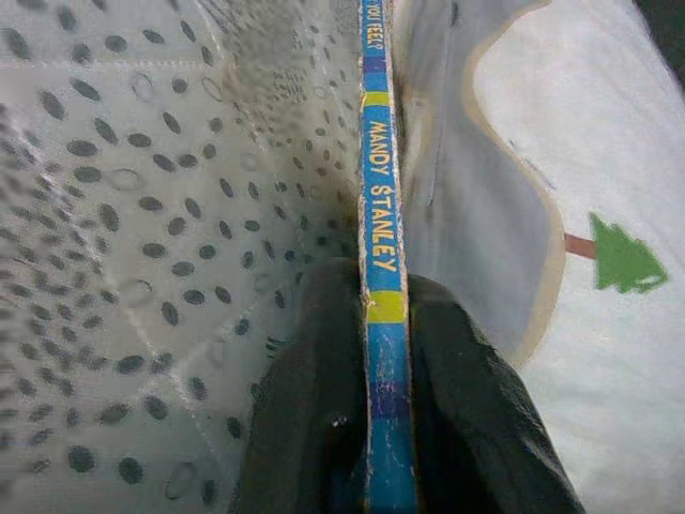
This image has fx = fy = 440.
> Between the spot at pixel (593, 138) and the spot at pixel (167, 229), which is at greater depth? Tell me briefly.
The spot at pixel (593, 138), by depth.
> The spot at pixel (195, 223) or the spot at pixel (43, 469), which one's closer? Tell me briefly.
Should be the spot at pixel (43, 469).
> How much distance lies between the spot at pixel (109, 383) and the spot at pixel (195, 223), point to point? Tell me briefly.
About 0.054m, straight-line.
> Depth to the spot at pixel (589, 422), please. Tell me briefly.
Close to 0.191m.
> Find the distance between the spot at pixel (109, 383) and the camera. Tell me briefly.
Somewhere near 0.109m.
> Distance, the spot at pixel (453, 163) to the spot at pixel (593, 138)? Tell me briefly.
It's about 0.079m.
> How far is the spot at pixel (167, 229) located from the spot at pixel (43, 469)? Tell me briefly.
About 0.067m, straight-line.
